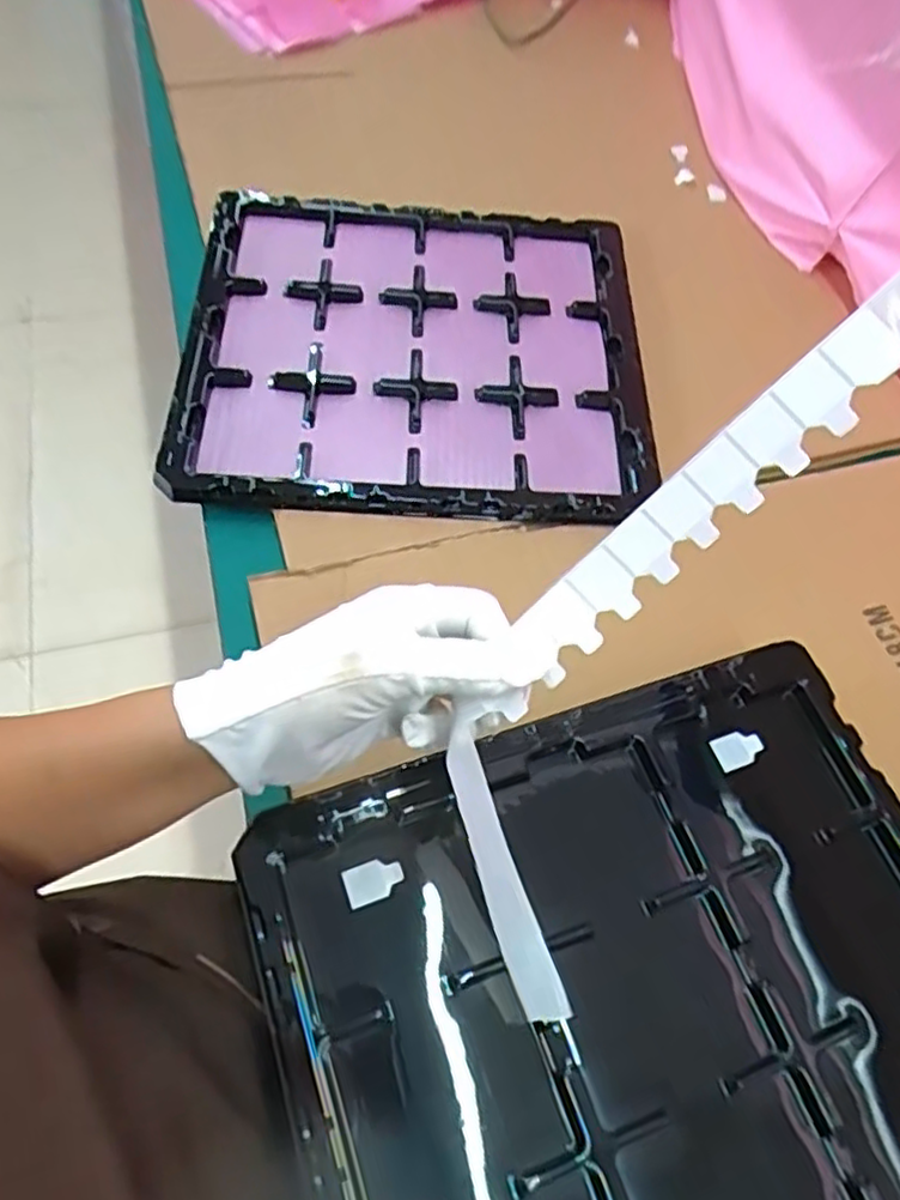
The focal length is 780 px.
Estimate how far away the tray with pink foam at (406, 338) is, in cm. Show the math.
Edge pixels: (162, 432), (660, 467)
Real size ~ 41.4 cm
Size in the image = sqrt((660 - 162)**2 + (467 - 432)**2) = 499 px
Distance = focal length * real size / size in the image = 780 * 41.4 / 499 = 64.7 cm
